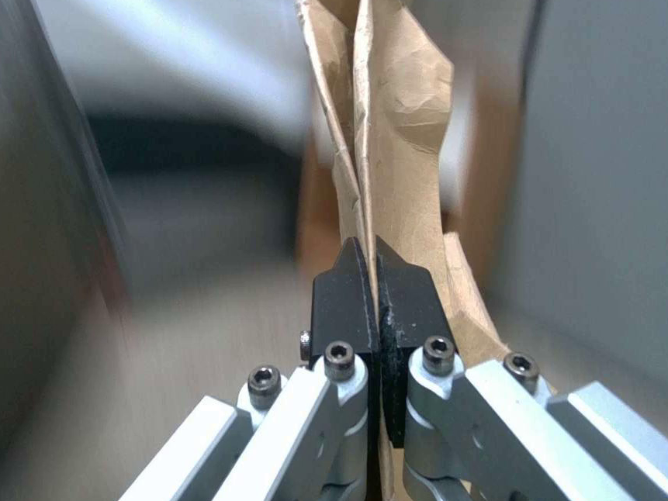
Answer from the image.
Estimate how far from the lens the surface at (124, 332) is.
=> Approximately 702mm
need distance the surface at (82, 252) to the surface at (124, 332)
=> Approximately 143mm
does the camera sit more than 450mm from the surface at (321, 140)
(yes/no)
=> Yes
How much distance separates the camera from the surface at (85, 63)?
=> Approximately 543mm
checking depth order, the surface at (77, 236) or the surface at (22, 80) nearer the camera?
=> The surface at (22, 80)
